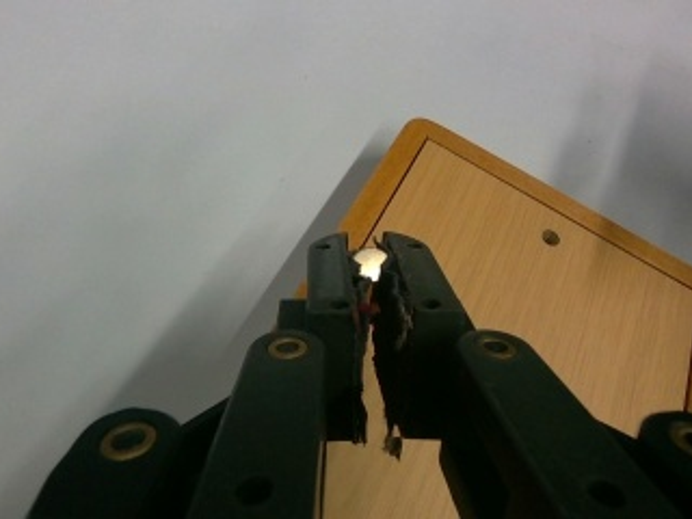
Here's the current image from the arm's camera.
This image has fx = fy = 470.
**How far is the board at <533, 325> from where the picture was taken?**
around 14.2 centimeters

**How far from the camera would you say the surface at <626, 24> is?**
around 26.8 centimeters

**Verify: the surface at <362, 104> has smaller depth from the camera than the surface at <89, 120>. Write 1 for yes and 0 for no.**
0

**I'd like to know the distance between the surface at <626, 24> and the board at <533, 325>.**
around 22.0 centimeters

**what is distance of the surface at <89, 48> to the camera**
around 15.7 centimeters

